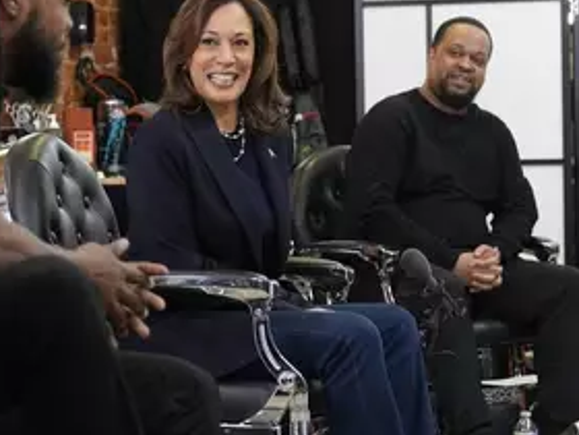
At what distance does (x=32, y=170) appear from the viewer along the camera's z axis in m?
2.68

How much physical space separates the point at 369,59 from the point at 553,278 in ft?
5.52

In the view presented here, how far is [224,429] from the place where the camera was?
2.69 meters

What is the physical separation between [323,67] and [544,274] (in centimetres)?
178

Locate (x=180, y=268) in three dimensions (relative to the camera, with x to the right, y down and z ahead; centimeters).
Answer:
(-20, 9, 284)

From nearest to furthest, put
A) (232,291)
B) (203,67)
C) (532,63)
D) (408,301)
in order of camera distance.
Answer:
(232,291) < (203,67) < (408,301) < (532,63)

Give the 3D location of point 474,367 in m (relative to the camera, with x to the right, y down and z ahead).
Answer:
(0.45, 0.36, 3.81)

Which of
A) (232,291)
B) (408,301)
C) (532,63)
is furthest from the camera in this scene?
(532,63)

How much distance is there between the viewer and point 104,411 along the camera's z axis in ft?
5.45

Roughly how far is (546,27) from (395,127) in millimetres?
1564

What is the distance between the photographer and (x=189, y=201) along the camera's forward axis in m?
2.92

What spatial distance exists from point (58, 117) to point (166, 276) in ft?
8.81

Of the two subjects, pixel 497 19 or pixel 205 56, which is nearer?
pixel 205 56

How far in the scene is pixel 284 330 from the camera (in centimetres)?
278

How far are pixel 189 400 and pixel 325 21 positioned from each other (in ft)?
12.8

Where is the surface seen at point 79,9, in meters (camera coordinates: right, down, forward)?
(-0.74, -0.74, 5.49)

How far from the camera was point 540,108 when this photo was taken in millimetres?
5568

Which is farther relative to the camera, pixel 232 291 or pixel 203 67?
pixel 203 67

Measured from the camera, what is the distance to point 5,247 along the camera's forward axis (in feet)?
5.77

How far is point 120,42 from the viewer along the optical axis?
19.5 ft

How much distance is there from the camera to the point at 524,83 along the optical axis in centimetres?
558

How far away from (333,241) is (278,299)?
2.45 feet

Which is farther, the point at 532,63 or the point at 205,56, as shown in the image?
the point at 532,63
